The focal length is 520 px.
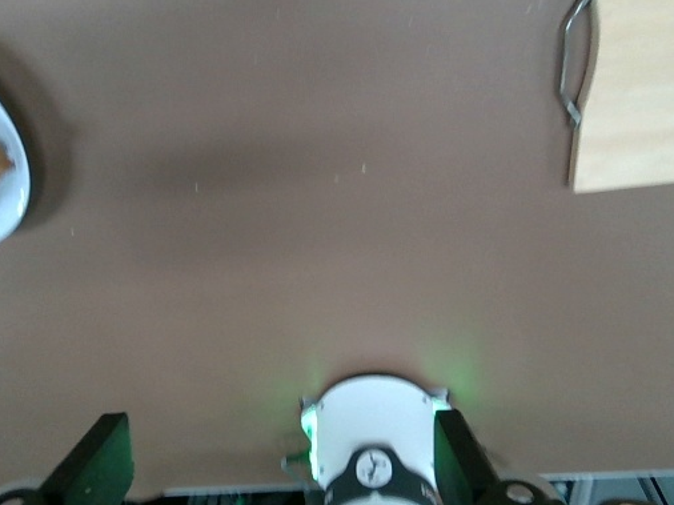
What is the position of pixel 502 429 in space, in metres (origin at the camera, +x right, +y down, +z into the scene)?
(0.214, 0.229, 0.683)

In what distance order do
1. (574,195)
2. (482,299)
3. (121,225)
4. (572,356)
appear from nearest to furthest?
1. (574,195)
2. (121,225)
3. (482,299)
4. (572,356)

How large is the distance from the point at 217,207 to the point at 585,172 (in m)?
0.33

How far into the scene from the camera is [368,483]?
52.7cm

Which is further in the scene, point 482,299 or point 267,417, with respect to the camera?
point 267,417

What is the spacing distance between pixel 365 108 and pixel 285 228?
5.62 inches

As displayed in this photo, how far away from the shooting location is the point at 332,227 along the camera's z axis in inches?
19.72

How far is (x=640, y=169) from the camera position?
1.464ft

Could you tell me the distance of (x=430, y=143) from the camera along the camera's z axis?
447 millimetres

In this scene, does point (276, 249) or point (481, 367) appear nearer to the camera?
point (276, 249)

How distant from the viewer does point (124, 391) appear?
65.8cm

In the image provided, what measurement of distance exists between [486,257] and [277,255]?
20.9 centimetres

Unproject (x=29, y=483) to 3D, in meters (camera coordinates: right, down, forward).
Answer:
(-0.479, 0.360, 0.794)

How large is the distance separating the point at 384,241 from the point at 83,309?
0.35 metres

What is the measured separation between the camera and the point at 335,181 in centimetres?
47.2

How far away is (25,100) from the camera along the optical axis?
0.43 m

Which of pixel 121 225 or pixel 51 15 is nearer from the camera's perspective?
pixel 51 15

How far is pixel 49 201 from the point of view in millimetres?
490

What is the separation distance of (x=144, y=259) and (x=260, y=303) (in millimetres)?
130

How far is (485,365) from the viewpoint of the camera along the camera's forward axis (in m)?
0.61

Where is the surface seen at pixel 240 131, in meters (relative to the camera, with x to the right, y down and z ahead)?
(-0.084, -0.106, 0.443)

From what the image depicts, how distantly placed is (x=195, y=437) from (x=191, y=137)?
0.45 metres

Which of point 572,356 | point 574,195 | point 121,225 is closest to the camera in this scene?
point 574,195
